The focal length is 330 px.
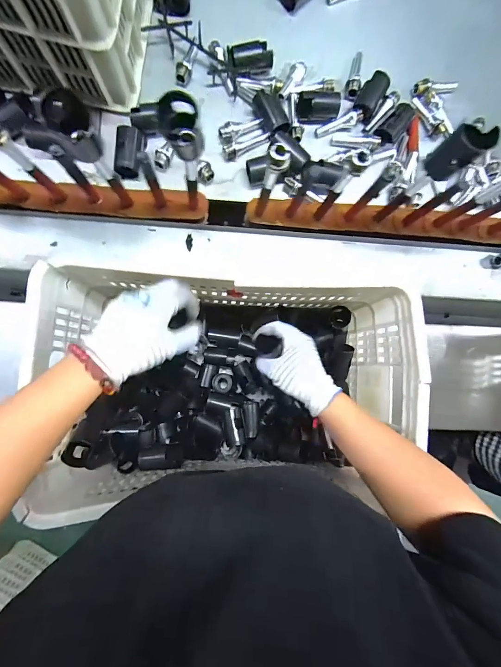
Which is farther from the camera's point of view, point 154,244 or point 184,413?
point 184,413

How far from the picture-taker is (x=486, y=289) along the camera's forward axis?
58.7 cm

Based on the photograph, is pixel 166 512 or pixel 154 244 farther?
pixel 154 244

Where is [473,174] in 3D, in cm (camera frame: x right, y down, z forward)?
(38.9, -27.8, 56.8)

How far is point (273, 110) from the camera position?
53.2 cm

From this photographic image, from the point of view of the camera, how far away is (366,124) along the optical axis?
565mm

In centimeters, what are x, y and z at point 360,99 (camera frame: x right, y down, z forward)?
(18.5, -39.6, 55.0)

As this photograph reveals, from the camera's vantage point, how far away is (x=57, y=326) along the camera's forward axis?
0.47 metres

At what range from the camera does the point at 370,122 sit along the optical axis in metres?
0.56

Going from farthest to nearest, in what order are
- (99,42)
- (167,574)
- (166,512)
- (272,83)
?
(272,83), (99,42), (166,512), (167,574)

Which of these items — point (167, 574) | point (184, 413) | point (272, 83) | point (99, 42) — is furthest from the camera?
point (184, 413)

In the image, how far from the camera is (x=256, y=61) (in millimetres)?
545

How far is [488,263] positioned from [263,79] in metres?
0.51

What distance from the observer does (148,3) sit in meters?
0.53

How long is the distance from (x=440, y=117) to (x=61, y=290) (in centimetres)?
68.5

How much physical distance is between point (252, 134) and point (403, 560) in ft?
1.99

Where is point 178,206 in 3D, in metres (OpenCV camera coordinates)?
(-0.117, -0.205, 0.527)

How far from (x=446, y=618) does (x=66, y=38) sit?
0.69 m

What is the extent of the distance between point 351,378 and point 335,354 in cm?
6.1

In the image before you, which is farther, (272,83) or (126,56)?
(272,83)

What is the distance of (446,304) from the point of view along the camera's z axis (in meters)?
0.74

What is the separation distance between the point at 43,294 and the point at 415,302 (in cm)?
51.4

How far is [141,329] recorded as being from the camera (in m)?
0.36
